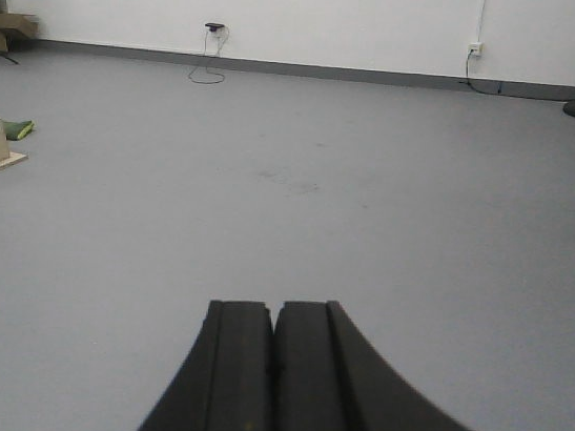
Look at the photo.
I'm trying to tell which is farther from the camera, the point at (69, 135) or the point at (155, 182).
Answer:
From the camera's viewpoint, the farther of the point at (69, 135) and the point at (155, 182) is the point at (69, 135).
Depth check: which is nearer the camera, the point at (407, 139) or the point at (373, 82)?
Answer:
Of the point at (407, 139) and the point at (373, 82), the one in front from the camera's view is the point at (407, 139).
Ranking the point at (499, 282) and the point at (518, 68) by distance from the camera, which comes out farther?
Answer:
Seen from the camera, of the point at (499, 282) and the point at (518, 68) the further one is the point at (518, 68).
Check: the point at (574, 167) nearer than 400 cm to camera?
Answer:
Yep.
